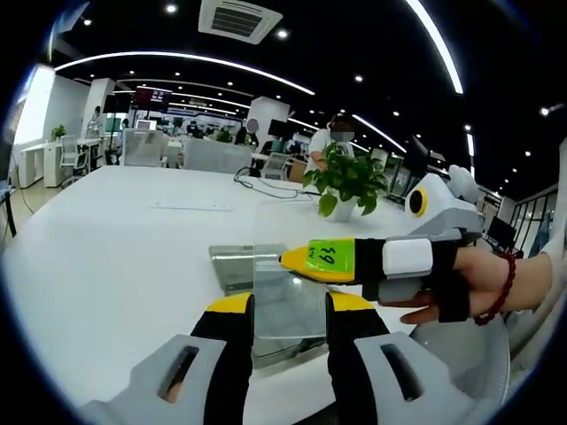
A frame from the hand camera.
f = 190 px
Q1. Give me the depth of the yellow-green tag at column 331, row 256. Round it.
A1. roughly 11 centimeters

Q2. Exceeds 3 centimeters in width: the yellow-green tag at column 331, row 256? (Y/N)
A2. N

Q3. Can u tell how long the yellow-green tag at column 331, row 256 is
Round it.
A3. roughly 3 centimeters

